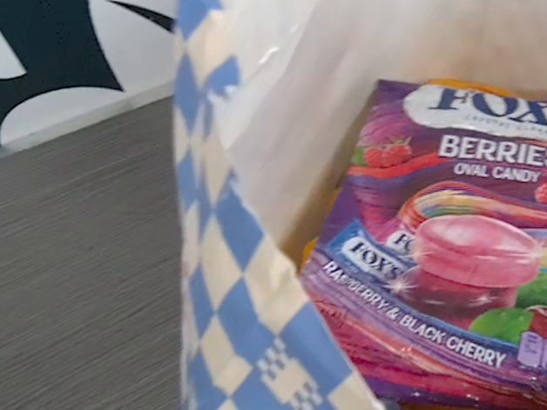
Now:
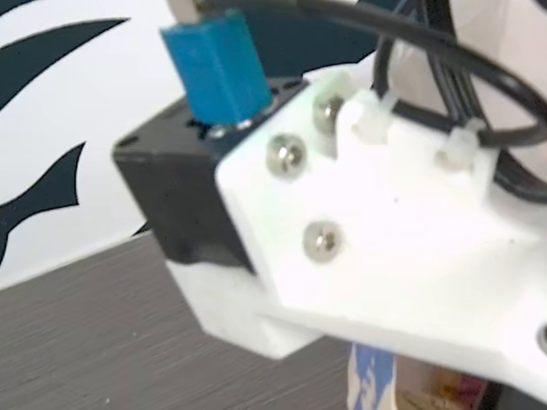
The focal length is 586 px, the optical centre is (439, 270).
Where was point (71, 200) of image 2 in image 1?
out of view
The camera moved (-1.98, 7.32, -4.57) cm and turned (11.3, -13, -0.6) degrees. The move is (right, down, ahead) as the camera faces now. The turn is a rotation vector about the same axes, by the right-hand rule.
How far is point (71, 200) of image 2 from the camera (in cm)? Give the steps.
Match in image 1: out of view, so can't triangulate
Depth ≈ 52.5 cm
